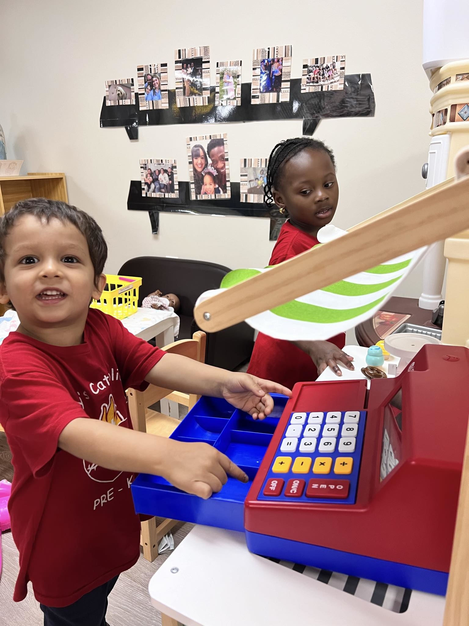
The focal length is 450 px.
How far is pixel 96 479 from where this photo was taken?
0.79 metres

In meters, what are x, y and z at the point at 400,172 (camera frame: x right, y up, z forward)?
(0.79, 0.67, 2.12)

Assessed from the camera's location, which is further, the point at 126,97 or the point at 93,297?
the point at 126,97

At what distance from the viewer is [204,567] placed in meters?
0.47

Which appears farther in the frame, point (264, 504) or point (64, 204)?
point (64, 204)

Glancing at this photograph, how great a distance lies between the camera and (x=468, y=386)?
1.62 ft

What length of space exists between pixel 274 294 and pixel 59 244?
54 centimetres

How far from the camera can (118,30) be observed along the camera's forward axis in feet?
8.80

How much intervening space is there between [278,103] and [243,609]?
7.75 ft

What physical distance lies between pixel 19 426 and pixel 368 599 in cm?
49

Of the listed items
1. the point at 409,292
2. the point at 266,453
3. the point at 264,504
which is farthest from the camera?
the point at 409,292

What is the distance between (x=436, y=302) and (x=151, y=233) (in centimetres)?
215

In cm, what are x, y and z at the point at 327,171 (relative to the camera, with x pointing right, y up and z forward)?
(27, 41, 131)

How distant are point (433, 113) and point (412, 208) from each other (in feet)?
2.85

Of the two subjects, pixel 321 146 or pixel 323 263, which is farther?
pixel 321 146

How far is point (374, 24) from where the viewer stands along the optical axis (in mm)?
2018

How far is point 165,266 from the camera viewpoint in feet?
9.46

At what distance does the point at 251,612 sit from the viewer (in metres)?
0.43

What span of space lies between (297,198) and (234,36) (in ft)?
5.09

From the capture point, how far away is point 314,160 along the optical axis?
1.30m

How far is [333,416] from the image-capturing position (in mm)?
574

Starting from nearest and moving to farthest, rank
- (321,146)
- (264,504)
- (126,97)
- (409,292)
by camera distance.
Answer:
(264,504)
(321,146)
(409,292)
(126,97)

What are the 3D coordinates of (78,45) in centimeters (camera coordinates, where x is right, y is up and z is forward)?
(-100, 172, 286)
